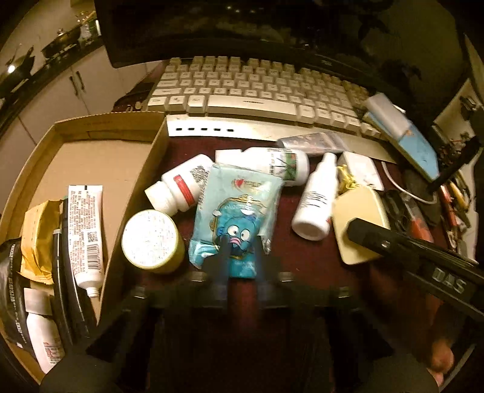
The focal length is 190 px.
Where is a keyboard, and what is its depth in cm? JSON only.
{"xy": [204, 85], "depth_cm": 20.3}
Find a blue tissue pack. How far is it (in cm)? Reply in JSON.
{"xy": [237, 202], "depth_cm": 12.3}
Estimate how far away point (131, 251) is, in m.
0.098
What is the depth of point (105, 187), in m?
0.150
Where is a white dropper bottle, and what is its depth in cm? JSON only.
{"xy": [313, 213], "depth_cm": 13.0}
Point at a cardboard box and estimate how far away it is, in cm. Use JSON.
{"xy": [113, 150], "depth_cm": 17.5}
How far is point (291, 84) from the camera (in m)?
0.217
